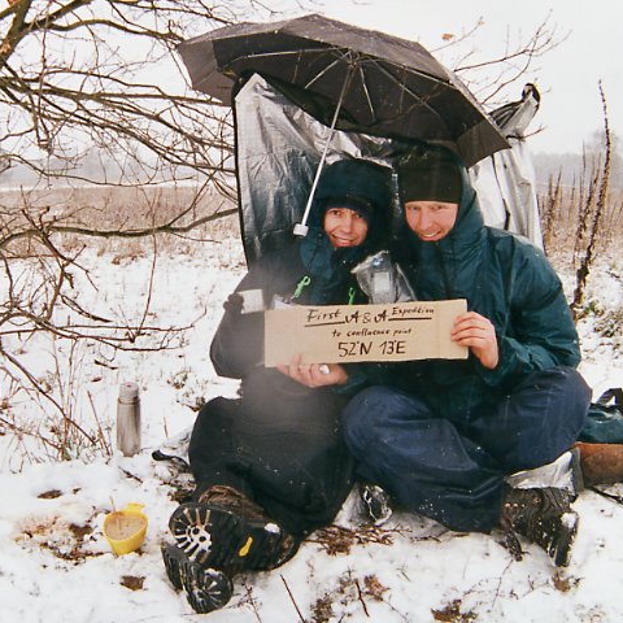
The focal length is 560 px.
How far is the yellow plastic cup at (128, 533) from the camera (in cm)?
230.1
